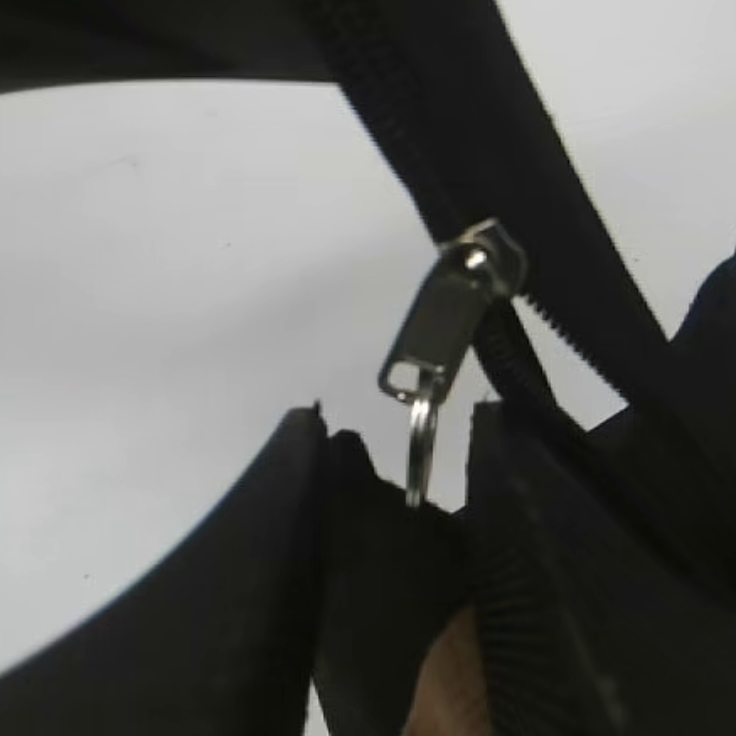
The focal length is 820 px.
| distance from fingertips to the bag near (706, 563) | 4.9 centimeters. |
